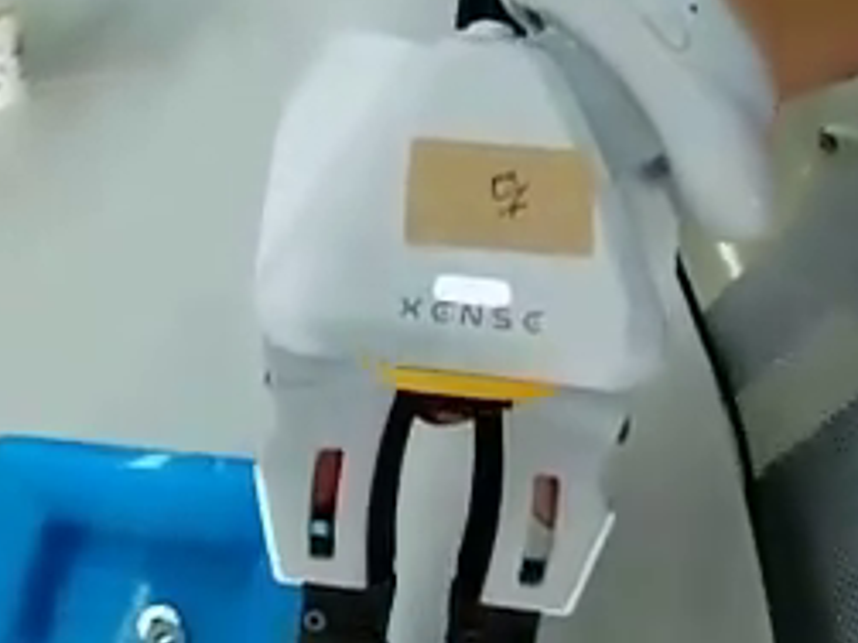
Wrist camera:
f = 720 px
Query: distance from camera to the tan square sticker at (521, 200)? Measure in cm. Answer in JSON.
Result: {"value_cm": 9.3}
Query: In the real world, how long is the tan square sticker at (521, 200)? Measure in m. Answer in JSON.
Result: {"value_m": 0.025}
